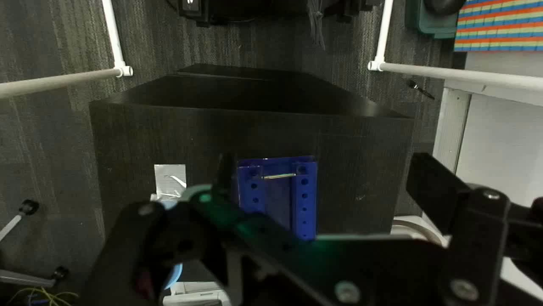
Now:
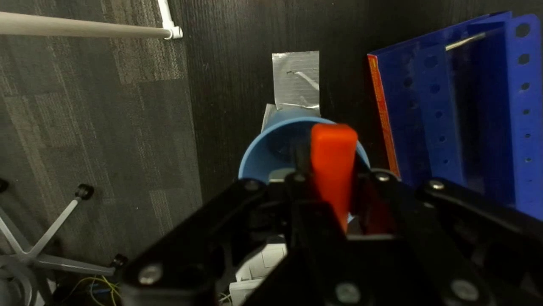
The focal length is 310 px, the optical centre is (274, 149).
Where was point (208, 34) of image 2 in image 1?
[111, 150]
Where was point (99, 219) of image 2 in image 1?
[42, 233]
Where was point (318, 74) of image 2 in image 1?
[185, 177]
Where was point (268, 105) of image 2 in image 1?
[152, 194]
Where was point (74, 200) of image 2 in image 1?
[18, 215]
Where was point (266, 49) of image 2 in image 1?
[150, 161]
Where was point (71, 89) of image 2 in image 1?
[22, 112]
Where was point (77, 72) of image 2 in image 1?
[30, 98]
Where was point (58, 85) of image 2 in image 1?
[10, 108]
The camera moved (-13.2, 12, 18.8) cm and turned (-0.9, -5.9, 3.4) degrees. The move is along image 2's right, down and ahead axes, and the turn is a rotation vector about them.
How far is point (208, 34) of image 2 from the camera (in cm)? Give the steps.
Match in image 1: (111, 150)
Lens distortion: small
With the camera's turn undone = (111, 150) rotated by (0.9, 5.9, -3.4) degrees = (150, 153)
Disparity in y = 153 − 34 = 119 px
Pixels from centre = 153 − 149 = 4 px
Depth = (focal length × move down − pixels from centre × move ahead) ÷ disparity = (310 × 12 − 4 × 18.8) ÷ 119 = (3720 − 75.2) ÷ 119 = 3644.8 ÷ 119 = 30.6 cm
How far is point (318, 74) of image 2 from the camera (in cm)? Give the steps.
Match in image 1: (185, 177)
Lens distortion: small
With the camera's turn undone = (185, 177) rotated by (0.9, 5.9, -3.4) degrees = (220, 176)
Disparity in y = 176 − 74 = 102 px
Pixels from centre = 176 − 149 = 27 px
Depth = (focal length × move down − pixels from centre × move ahead) ÷ disparity = (310 × 12 − 27 × 18.8) ÷ 102 = (3720 − 507.6) ÷ 102 = 3212.4 ÷ 102 = 31.5 cm
